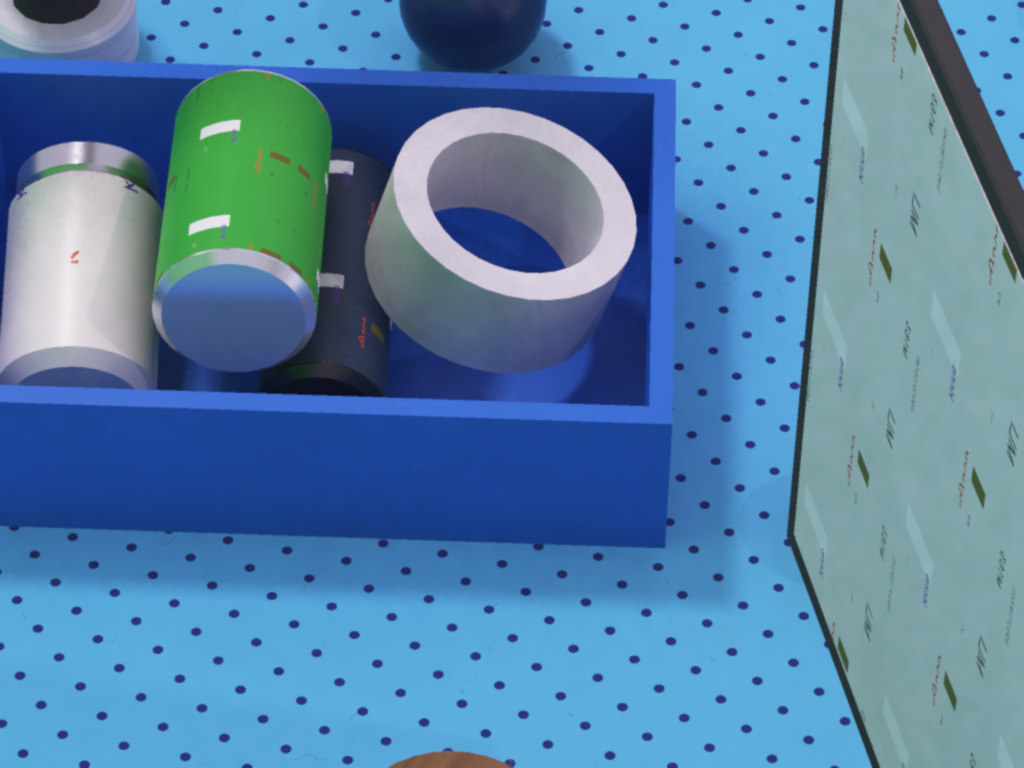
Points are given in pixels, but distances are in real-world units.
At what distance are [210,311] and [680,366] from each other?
8.68 inches

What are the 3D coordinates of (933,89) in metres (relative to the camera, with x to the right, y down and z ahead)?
(0.125, -0.087, 1.262)

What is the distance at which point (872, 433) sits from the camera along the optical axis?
1.400 meters

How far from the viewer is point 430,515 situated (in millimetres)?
1733

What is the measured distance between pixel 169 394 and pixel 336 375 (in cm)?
7.6

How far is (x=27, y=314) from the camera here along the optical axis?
5.707 feet

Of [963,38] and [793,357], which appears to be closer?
[793,357]

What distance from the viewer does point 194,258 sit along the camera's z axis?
1.692 metres

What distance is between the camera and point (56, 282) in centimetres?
174.2

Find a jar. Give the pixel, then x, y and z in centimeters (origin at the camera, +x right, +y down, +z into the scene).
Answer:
(82, 270), at (-17.5, -4.6, 174.5)

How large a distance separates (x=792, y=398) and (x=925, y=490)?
1.498 ft

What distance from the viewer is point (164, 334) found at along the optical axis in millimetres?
1717

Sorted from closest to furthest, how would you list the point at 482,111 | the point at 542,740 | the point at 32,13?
the point at 542,740 → the point at 482,111 → the point at 32,13

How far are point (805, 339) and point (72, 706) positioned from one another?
1.227ft

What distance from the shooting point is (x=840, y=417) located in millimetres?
1439

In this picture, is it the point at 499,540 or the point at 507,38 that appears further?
the point at 507,38

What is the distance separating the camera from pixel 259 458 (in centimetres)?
171.1

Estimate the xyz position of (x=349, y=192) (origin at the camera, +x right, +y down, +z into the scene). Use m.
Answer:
(-0.069, -0.081, 1.803)
